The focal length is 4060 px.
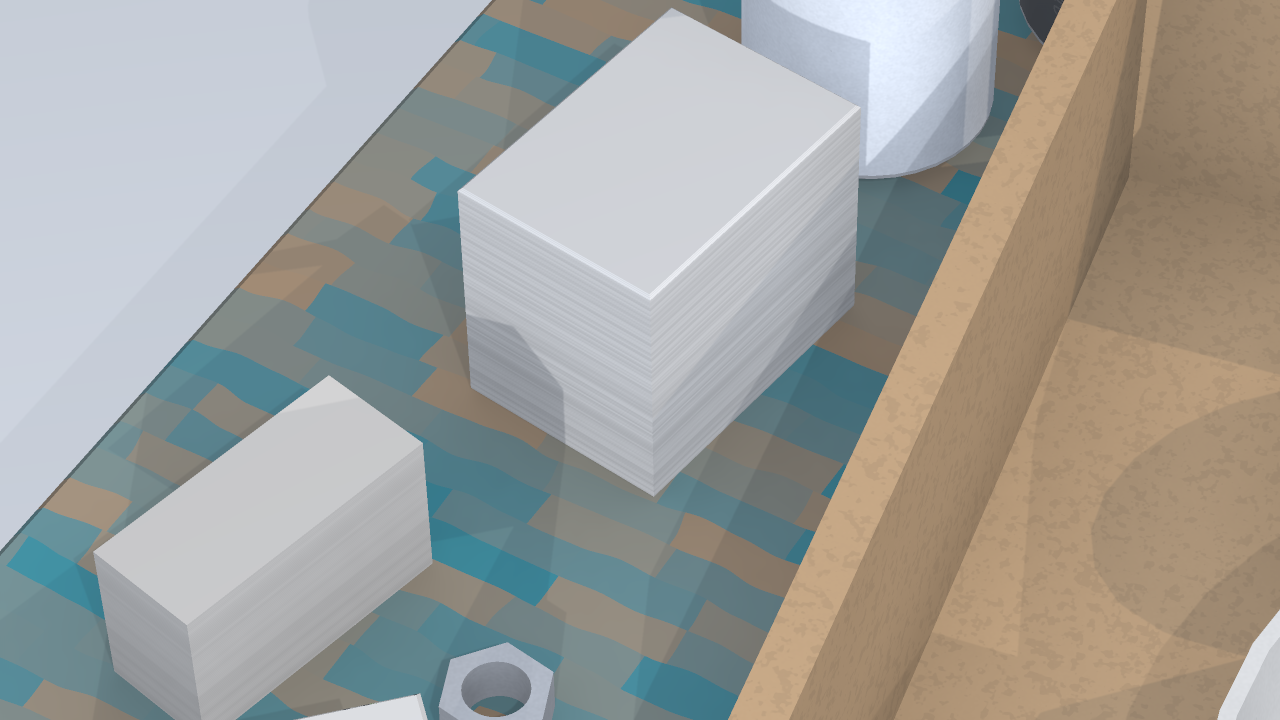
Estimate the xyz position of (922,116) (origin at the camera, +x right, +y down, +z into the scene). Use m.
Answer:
(0.058, -0.050, 0.827)

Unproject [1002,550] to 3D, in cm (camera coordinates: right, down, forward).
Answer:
(6.9, 3.6, 77.1)

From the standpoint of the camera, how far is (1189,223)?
82.9 centimetres

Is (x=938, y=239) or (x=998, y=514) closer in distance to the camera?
(x=998, y=514)

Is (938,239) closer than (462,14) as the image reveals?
Yes

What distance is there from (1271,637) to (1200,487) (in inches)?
3.72

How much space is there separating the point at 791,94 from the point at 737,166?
0.022 meters

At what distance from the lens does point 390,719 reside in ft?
2.105

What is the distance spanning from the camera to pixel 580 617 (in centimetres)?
76.5

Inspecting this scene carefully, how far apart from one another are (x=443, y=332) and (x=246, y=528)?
0.093 metres

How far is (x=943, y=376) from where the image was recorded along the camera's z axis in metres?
0.704

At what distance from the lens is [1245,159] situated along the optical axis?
82.3 cm

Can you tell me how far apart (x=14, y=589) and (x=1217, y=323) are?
243 mm

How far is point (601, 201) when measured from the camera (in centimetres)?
76.0

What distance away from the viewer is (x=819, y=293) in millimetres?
802

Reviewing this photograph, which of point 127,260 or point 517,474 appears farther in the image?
point 127,260

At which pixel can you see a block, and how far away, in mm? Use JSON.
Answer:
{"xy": [266, 556], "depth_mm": 731}

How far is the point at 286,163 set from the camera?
6.121 feet
